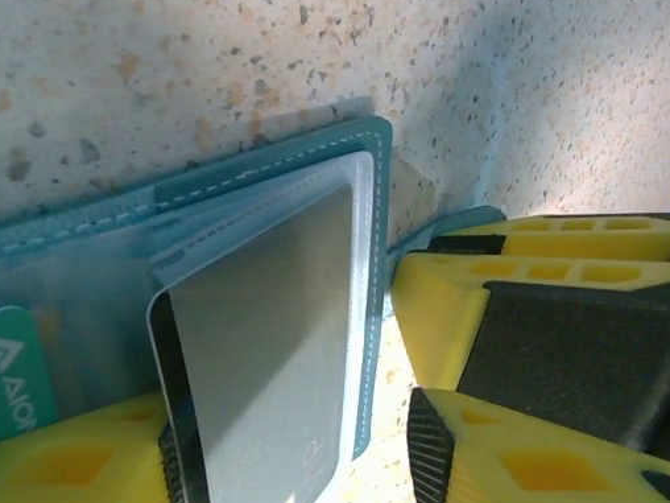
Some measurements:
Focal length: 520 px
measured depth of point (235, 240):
3 in
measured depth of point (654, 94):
11 in
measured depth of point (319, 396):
5 in
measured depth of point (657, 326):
4 in
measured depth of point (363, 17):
4 in
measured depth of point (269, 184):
4 in
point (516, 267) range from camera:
5 in
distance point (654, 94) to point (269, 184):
11 in
